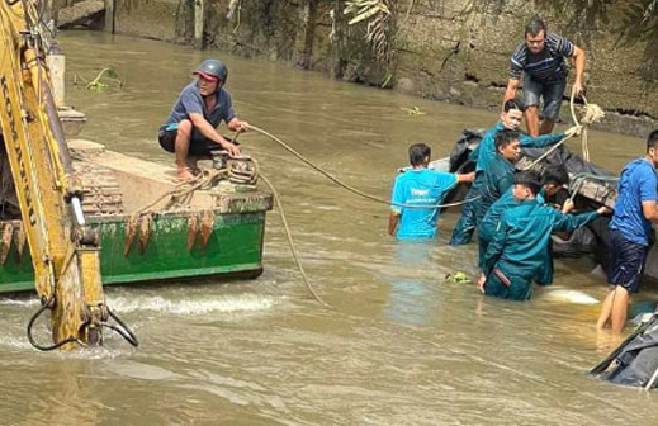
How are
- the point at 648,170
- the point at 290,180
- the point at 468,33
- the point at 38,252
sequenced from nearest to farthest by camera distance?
the point at 38,252 < the point at 648,170 < the point at 290,180 < the point at 468,33

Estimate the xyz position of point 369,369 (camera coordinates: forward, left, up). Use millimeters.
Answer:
(9523, -254, -984)

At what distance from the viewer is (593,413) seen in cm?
904

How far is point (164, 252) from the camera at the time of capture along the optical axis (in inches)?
419

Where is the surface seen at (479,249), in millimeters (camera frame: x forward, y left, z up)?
(11870, -1180, -282)

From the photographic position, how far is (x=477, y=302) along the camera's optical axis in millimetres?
11374

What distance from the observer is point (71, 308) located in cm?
840

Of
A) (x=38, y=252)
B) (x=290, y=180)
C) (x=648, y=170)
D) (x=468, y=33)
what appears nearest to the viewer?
(x=38, y=252)

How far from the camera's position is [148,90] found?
2021cm

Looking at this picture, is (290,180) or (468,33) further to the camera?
(468,33)

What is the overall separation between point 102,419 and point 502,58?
1283 centimetres

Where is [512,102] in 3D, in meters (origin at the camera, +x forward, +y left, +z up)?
(13.04, -1.58, 0.96)

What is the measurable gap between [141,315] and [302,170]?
5.76 m

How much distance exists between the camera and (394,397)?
29.7ft

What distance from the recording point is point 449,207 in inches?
537

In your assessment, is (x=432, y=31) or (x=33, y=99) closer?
(x=33, y=99)

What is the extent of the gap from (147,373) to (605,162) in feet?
30.0

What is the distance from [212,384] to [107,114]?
9.65m

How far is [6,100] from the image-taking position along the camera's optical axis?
8771 mm

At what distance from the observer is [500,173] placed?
12.3 meters

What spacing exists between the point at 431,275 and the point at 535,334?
1580 mm

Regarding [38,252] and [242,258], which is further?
[242,258]

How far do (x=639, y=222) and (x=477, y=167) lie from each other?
87.3 inches
